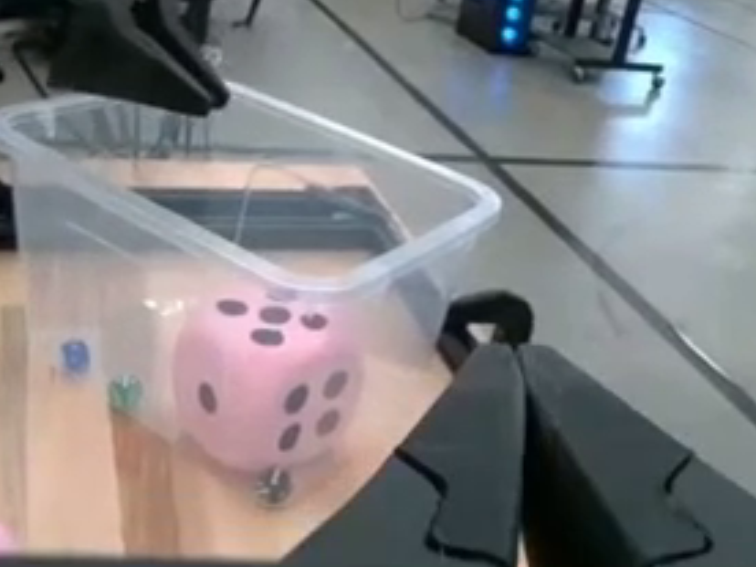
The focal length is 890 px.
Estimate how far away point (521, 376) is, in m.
0.093
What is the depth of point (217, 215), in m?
0.635
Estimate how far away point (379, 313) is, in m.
0.452
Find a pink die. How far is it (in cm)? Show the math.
Pixel: (269, 357)
Edges: (173, 379), (360, 379)
Apparent size = 360 - 173 = 187 px
Real size ≈ 9.9 cm
Distance from the camera = focal length * real size / apparent size = 890 * 9.9 / 187 = 47.1 cm
